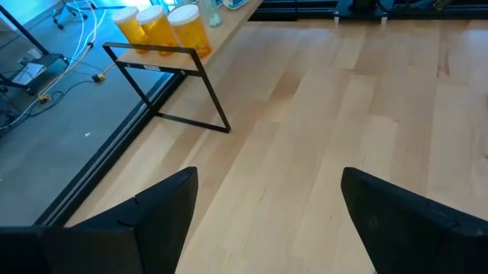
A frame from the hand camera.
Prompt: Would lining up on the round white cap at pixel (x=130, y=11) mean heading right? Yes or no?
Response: No.

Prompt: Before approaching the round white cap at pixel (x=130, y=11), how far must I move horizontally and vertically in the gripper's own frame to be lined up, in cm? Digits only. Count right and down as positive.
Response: [-20.1, -11.5]

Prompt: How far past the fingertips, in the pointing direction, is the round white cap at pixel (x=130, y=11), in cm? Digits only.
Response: 34.7

